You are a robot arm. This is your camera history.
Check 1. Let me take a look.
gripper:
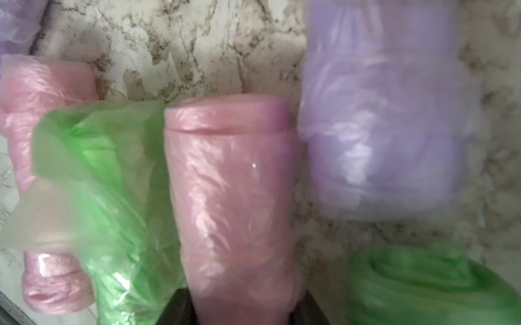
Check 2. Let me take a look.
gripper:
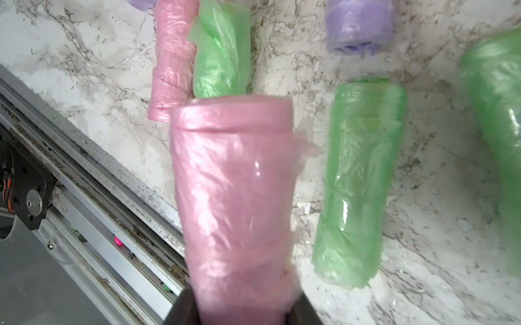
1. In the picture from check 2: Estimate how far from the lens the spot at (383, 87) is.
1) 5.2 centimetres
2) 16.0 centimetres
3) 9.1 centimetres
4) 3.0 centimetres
2
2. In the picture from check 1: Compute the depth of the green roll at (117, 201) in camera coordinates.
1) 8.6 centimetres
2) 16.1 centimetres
1
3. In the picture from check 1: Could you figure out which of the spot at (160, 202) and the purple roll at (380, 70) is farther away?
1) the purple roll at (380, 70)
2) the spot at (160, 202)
2
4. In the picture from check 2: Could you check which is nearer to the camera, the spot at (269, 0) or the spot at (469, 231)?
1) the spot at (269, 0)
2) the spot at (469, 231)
2
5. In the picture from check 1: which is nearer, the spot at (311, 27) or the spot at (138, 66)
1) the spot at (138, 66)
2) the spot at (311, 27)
2
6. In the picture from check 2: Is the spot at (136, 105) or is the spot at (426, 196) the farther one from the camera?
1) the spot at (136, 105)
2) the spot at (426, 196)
1
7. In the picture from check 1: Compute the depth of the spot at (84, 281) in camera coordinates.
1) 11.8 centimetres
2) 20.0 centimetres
1
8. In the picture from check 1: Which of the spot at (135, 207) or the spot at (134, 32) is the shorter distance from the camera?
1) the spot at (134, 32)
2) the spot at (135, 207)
2
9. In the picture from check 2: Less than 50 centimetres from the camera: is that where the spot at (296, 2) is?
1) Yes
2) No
1
